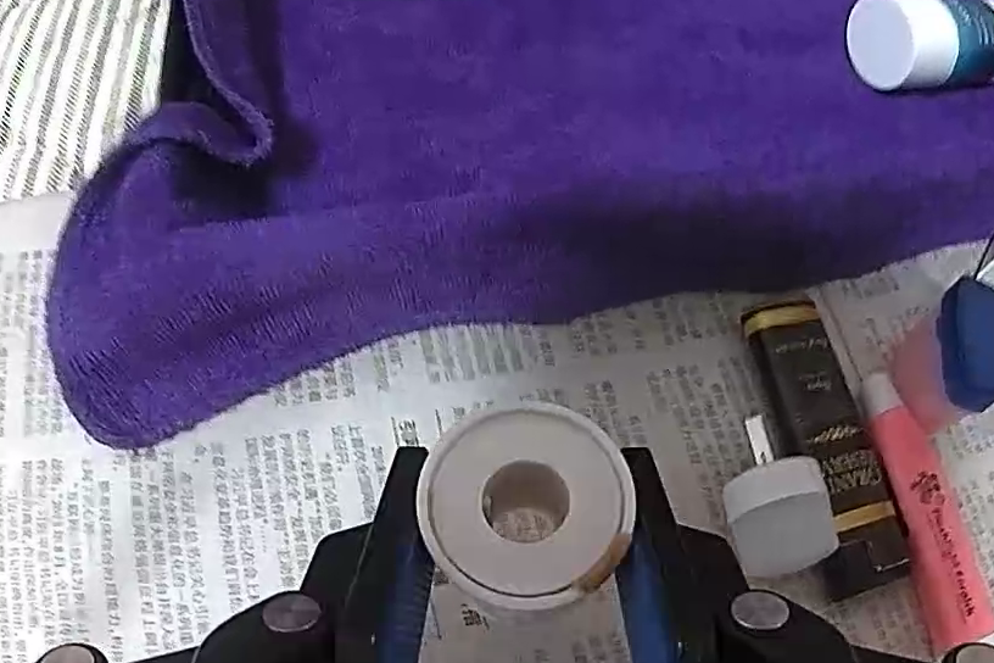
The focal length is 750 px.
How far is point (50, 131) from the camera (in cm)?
19.7
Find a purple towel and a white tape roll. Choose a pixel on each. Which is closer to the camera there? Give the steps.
Purple towel: pixel (637, 112), depth ≈ 22.2 cm
White tape roll: pixel (521, 491), depth ≈ 10.4 cm
Depths: 10.4 < 22.2
Closer: white tape roll
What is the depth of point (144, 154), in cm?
14.6
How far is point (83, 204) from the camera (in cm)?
14.0
